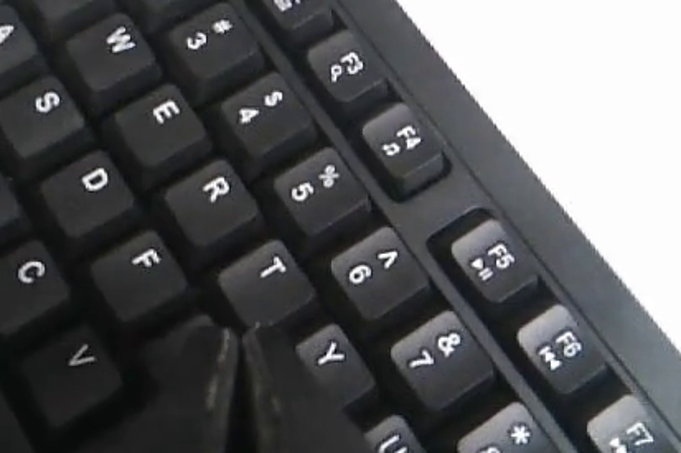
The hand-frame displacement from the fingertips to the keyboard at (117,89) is 0.9 inches to the left, 1.5 inches up and 2.3 inches forward.
